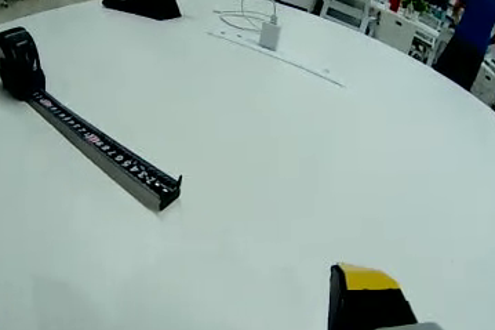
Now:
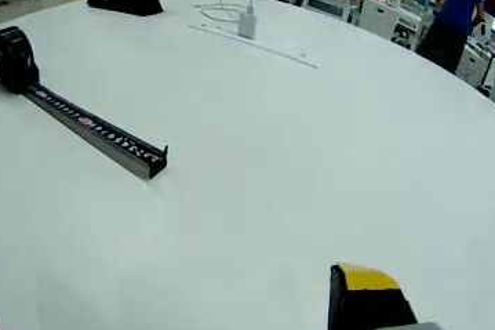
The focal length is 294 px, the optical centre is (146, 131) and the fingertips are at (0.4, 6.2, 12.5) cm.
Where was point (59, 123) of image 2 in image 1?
[64, 138]
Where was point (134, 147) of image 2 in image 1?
[144, 173]
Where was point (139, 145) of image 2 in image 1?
[150, 172]
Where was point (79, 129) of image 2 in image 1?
[85, 147]
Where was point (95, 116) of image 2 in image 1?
[103, 133]
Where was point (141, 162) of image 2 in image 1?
[151, 192]
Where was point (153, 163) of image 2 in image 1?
[165, 193]
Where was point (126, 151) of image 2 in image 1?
[135, 177]
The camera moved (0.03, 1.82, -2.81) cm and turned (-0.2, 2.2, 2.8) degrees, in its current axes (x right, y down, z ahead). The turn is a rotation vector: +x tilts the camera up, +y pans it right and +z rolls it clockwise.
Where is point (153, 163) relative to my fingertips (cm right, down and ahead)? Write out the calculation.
In image 1: (165, 193)
Lens distortion: small
Without the rotation = (165, 193) rotated by (0.2, -2.2, -2.8) degrees = (157, 191)
Shift in y = 191 − 163 = 28 px
Pixels from centre = 191 − 131 = 60 px
Depth = (focal length × move down − pixels from centre × move ahead) ÷ shift = (294 × 1.82 − 60 × (-2.81)) ÷ 28 = (535.08 − (-168.6)) ÷ 28 = 703.68 ÷ 28 = 25.1 cm
Right of the camera = (x − centre x) × depth ÷ focal length = (153 − 146) × 25.1 ÷ 294 = 0.6 cm
Down from the camera = (y − centre y) × depth ÷ focal length = (163 − 131) × 25.1 ÷ 294 = 2.7 cm
From the fingertips = (right, down, depth) − fingertips = (0.6, 2.7, 25.1) − (0.4, 6.2, 12.5) = (0.2, -3.5, 12.6) cm
Would the fingertips close on that exact spot? no
